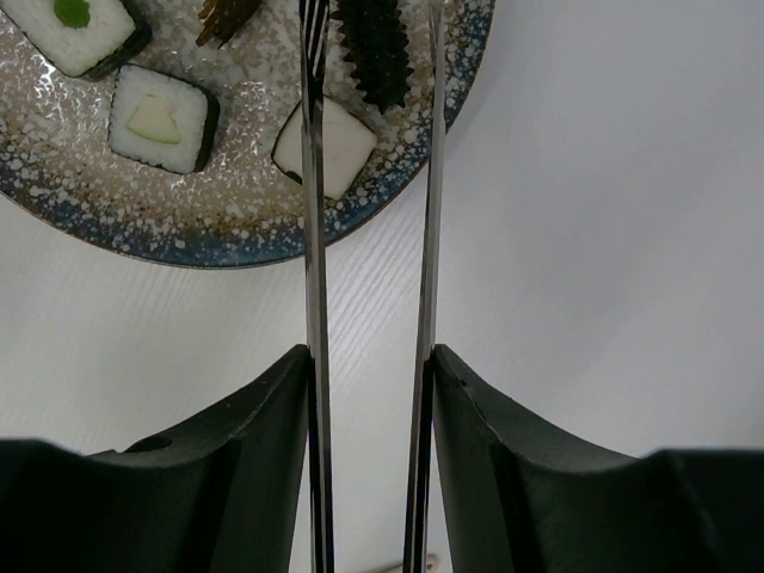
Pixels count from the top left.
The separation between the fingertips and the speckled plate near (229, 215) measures 13.8cm.
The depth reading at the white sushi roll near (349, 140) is 22.0cm.
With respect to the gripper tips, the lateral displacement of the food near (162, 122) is 9.5cm to the left.
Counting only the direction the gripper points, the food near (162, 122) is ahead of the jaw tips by 11.3cm.
